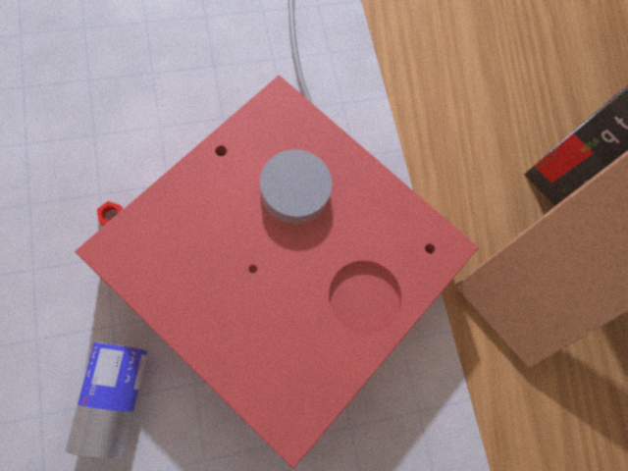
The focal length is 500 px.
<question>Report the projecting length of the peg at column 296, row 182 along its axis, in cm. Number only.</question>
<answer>1</answer>
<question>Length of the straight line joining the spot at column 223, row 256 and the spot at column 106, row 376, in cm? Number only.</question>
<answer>8</answer>
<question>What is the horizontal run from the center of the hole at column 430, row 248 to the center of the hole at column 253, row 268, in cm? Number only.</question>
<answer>9</answer>
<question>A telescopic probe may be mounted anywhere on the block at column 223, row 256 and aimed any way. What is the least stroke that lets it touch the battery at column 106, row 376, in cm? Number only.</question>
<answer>1</answer>
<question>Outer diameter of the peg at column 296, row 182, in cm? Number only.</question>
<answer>3</answer>
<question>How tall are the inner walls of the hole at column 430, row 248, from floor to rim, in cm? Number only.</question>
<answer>1</answer>
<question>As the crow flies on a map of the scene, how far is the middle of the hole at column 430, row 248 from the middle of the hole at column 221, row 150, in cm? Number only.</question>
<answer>12</answer>
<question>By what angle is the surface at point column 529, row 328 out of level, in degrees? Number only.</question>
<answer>49</answer>
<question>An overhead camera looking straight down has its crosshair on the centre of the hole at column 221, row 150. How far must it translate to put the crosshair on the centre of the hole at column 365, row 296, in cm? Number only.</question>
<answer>10</answer>
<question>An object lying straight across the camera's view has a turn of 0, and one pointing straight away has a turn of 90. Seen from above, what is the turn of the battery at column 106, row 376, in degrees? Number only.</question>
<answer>82</answer>
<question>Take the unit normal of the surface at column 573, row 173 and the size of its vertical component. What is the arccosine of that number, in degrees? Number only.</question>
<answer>90</answer>
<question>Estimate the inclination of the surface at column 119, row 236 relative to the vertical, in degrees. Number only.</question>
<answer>90</answer>
